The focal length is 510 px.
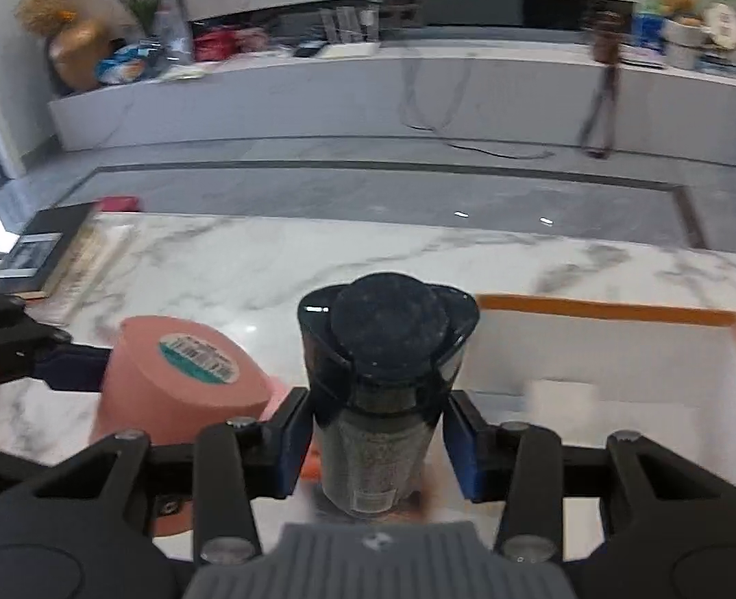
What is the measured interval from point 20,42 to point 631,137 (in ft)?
9.523

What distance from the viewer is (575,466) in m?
0.086

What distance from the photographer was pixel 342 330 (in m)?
0.108

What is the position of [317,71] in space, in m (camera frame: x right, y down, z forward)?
(-0.185, -0.816, 1.714)

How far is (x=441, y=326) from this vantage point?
10.8 cm

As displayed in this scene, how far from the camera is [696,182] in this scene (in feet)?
4.575

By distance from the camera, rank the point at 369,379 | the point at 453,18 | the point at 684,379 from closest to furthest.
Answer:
the point at 369,379
the point at 684,379
the point at 453,18

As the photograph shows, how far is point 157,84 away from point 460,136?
129.0 centimetres

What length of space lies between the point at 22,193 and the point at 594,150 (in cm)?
253.9

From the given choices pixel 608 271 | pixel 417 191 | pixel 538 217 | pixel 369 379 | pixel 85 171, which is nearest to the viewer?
pixel 369 379

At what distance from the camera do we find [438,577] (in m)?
0.050

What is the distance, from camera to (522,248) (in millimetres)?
589

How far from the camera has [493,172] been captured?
1.560 m

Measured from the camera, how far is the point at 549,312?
36.2 cm

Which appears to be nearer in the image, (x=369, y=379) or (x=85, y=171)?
(x=369, y=379)

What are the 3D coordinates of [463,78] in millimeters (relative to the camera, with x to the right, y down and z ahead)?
(316, -733, 1581)

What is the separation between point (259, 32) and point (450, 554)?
7.354 feet

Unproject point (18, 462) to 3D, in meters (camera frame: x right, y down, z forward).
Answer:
(-0.090, 0.043, 0.104)

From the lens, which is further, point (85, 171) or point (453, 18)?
point (85, 171)

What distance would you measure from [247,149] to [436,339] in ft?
6.520

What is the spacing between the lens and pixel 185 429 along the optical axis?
0.148 metres

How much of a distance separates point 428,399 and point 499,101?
1.691 meters

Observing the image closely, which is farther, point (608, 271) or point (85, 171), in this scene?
point (85, 171)
